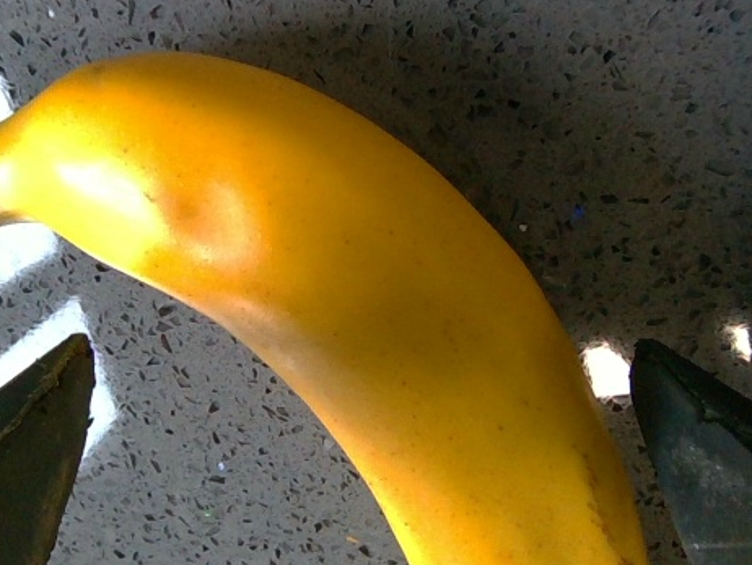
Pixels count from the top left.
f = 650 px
in gripper-cam coordinates, is the banana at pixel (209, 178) an up move or a down move? Tell me briefly. Move up in the image.
is the banana left of the jaws
Yes or no? Yes
Depth estimate for the banana, please. (Unit: m) Tell me briefly. The camera is 0.085 m from the banana.
